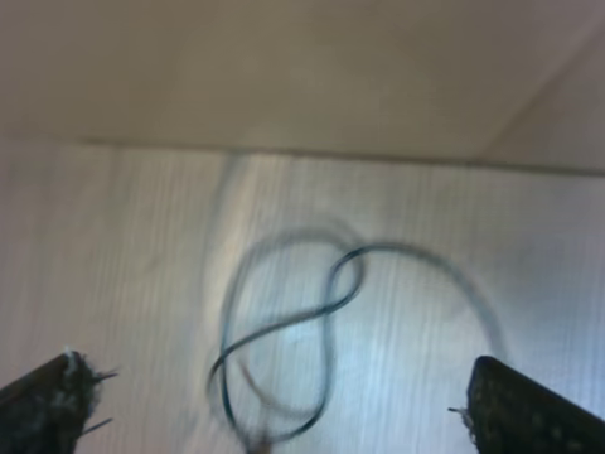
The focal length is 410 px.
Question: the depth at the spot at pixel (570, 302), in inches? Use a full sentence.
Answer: The z-distance from the camera to the spot at pixel (570, 302) is 13.1 in.

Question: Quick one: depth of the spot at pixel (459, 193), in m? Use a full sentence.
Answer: In camera coordinates, the spot at pixel (459, 193) has a depth of 0.354 m.

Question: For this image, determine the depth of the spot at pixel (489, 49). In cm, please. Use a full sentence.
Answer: The camera is separated from the spot at pixel (489, 49) by 16.7 cm.

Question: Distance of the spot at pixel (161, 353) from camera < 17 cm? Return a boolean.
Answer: False

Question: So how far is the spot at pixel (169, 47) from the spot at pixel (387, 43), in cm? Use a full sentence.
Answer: The actual distance between the spot at pixel (169, 47) and the spot at pixel (387, 43) is close to 10.2 cm.

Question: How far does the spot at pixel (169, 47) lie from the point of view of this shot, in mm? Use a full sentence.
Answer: From the viewpoint of this photo, the spot at pixel (169, 47) is 193 mm away.

